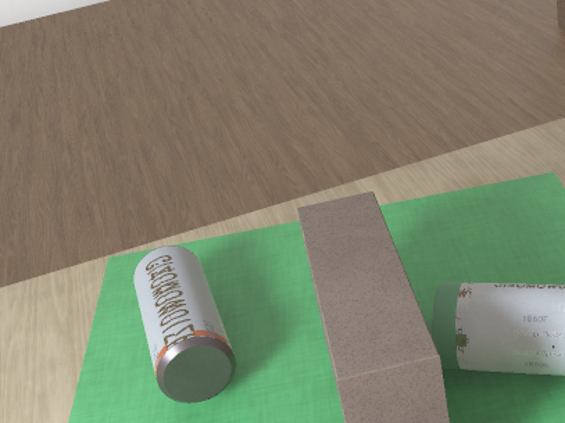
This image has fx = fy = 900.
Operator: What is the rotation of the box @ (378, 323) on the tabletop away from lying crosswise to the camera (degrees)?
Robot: 84 deg
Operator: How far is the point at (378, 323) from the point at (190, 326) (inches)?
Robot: 6.1 inches
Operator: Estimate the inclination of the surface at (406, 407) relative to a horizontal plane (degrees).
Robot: 90 deg
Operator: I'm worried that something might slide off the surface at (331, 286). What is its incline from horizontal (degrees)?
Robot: 0 deg
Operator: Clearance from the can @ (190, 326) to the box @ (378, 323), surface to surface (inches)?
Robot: 2.4 inches
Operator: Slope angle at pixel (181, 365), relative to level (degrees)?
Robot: 90 deg
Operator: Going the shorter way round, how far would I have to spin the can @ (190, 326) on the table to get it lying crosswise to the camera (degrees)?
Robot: 75 deg
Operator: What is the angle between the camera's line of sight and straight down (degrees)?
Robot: 60 deg
